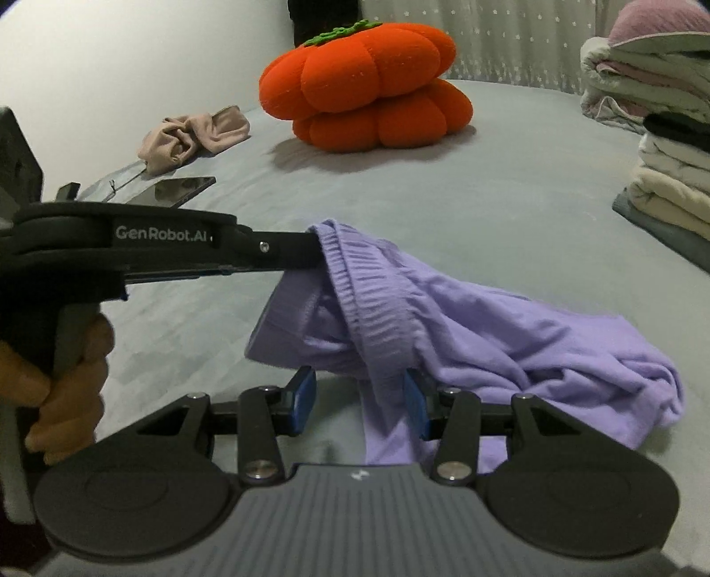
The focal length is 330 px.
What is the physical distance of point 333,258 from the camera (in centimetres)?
16.1

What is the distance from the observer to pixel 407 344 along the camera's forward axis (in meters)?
0.154

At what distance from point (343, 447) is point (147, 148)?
86.8 cm

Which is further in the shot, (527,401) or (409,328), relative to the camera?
(409,328)

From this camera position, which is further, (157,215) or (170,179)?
(170,179)

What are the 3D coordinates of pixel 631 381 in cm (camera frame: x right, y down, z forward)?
(14.5, 4.5, 12.6)

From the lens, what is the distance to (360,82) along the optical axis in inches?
16.46

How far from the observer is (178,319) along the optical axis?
0.938ft

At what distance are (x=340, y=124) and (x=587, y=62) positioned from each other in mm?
749

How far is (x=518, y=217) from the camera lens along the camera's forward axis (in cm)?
33.1

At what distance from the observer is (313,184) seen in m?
0.465

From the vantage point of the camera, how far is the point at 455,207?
0.360m

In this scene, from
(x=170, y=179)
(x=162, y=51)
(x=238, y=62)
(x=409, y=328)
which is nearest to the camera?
(x=409, y=328)

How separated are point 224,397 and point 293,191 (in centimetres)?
33.0

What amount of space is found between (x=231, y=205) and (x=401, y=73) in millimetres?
329

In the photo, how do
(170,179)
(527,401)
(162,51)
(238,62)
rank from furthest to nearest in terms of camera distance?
(238,62) → (162,51) → (170,179) → (527,401)

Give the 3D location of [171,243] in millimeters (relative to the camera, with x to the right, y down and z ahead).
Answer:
(-65, -18, 101)

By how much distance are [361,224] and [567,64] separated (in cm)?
226.8

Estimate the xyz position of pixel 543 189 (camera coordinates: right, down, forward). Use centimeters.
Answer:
(24.7, -14.3, 37.5)

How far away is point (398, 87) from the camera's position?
44.3cm

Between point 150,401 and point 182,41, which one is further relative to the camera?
point 182,41

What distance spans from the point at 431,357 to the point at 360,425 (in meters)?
0.068

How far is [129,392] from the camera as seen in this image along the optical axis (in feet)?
0.746
